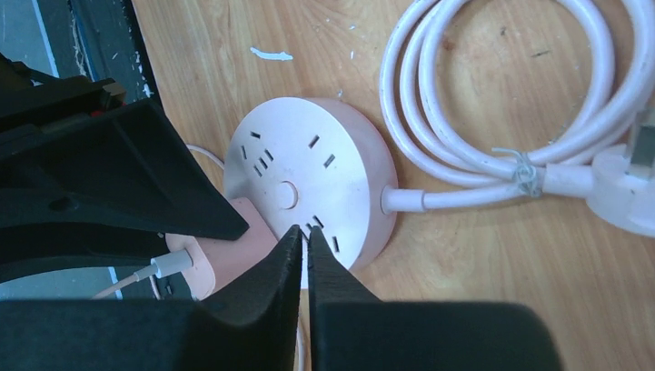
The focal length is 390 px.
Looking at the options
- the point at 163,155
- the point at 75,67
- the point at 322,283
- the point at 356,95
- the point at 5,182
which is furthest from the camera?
the point at 75,67

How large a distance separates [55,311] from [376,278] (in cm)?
19.6

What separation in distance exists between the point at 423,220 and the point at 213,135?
156 millimetres

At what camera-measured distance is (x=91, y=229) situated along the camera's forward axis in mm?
183

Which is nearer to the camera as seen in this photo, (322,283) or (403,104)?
(322,283)

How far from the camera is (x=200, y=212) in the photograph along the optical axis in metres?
0.185

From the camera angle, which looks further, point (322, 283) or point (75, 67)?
point (75, 67)

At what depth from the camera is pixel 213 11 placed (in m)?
0.257

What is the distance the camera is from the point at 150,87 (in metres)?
0.304

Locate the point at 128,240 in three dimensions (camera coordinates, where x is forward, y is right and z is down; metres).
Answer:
(0.191, -0.098, 0.027)

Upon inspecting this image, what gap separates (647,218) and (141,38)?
32.8 centimetres

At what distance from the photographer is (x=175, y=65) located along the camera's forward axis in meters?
0.283

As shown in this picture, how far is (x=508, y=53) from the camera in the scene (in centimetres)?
17.0

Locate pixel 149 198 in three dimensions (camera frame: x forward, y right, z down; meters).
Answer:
(0.173, -0.079, 0.006)

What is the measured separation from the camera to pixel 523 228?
0.575 ft

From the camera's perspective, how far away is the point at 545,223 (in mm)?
170

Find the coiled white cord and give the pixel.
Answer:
[521,85]

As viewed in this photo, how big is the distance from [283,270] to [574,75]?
142 mm
